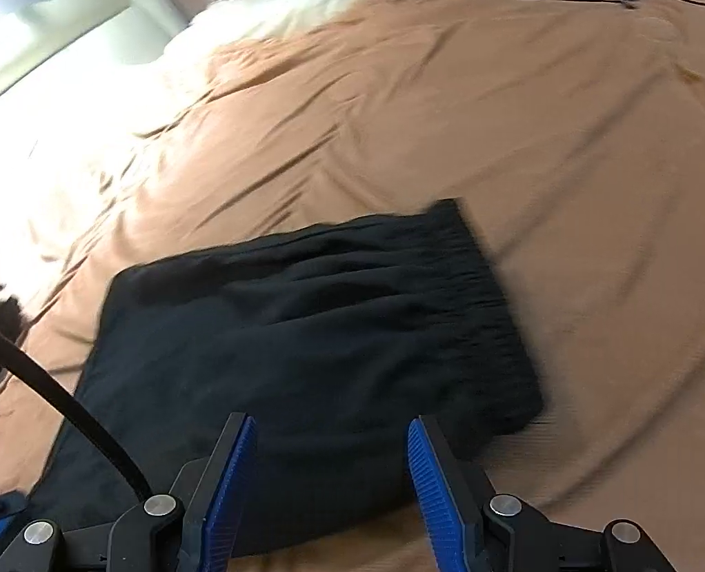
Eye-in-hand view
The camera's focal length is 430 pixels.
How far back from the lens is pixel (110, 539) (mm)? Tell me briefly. Seen from the camera, pixel (110, 539) lies at a depth of 58 mm.
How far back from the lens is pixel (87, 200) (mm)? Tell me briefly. Seen from the camera, pixel (87, 200) lies at a depth of 733 mm.
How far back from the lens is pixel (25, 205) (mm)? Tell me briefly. Seen from the camera, pixel (25, 205) lies at a depth of 774 mm.
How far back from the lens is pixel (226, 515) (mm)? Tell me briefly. Seen from the camera, pixel (226, 515) lies at a depth of 73 mm.
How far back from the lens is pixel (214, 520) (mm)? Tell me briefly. Seen from the camera, pixel (214, 520) lies at a depth of 68 mm.
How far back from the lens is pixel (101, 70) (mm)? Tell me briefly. Seen from the camera, pixel (101, 70) lies at a depth of 1175 mm.
